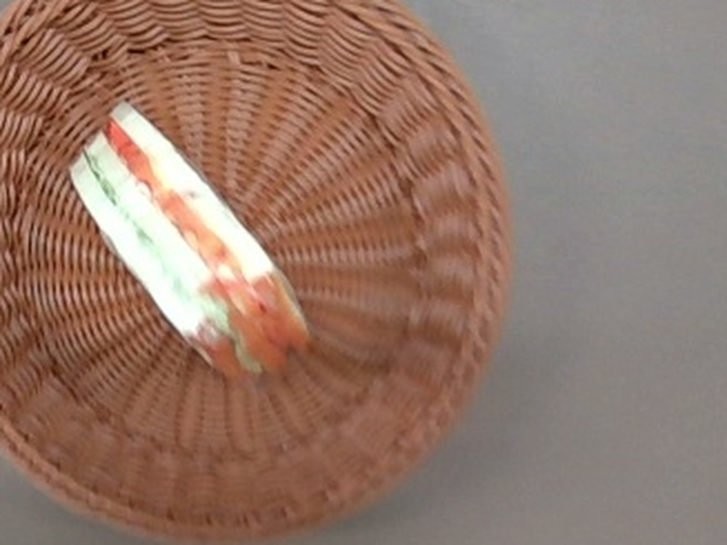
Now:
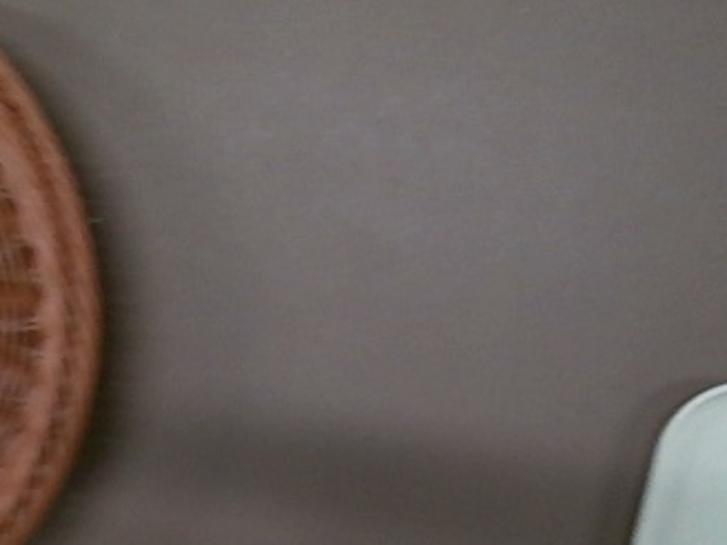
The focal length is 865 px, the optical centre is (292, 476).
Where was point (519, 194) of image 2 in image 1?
out of view
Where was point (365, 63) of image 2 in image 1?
out of view
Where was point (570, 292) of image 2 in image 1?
out of view
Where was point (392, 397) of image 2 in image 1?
[701, 260]
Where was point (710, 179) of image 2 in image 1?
out of view
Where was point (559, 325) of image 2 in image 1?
out of view
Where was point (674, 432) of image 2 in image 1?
out of view
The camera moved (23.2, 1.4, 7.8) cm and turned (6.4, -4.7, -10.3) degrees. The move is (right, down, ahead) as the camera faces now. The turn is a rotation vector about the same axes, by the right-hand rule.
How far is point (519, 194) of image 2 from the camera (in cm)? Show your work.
Match in image 1: out of view, so can't triangulate
Depth ≈ 35.8 cm
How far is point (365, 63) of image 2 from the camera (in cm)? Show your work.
Match in image 1: out of view, so can't triangulate
Depth ≈ 35.4 cm
